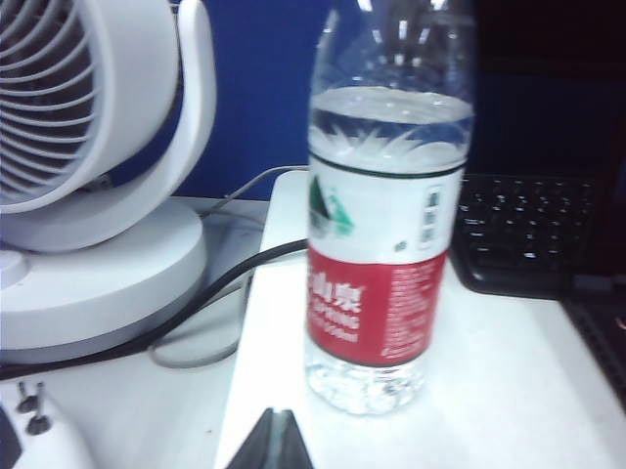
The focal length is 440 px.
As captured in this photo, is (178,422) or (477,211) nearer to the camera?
(178,422)

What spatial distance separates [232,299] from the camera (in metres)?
0.369

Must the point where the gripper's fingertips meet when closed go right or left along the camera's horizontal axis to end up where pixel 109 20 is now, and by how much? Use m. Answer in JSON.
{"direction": "left", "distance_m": 0.102}

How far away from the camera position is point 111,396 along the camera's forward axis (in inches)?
11.18

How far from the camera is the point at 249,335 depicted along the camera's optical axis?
262 millimetres

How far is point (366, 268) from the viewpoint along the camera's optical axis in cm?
17.5

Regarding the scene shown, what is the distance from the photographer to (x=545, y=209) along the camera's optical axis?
372 millimetres

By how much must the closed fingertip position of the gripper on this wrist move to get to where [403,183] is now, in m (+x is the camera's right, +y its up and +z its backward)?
(0.039, 0.057, -0.063)

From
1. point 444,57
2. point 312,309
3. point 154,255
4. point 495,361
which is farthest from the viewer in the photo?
point 154,255

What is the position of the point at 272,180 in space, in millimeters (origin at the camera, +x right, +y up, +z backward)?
(-59, 67, -538)

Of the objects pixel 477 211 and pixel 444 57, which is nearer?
pixel 444 57

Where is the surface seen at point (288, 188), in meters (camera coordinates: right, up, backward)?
(-0.034, 0.049, -0.456)

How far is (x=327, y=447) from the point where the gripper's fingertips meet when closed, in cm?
12.0

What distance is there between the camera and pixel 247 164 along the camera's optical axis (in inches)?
21.10

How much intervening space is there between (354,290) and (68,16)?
0.683 feet

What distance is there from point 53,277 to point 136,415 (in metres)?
0.115

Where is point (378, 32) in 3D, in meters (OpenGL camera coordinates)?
(0.019, 0.069, -0.152)

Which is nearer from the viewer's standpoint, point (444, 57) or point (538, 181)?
point (444, 57)

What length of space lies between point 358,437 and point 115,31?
24.2 cm

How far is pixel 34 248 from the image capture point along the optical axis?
0.332 meters

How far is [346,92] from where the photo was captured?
15.6 centimetres

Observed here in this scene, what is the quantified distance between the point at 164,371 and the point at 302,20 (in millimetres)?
356

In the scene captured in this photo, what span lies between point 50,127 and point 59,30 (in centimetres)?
5.4

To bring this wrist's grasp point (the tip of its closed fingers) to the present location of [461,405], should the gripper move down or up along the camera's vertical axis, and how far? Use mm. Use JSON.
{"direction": "down", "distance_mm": 48}

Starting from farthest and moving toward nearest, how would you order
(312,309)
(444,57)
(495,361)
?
1. (495,361)
2. (312,309)
3. (444,57)

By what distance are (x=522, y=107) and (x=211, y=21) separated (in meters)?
0.347

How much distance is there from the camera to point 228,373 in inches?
11.89
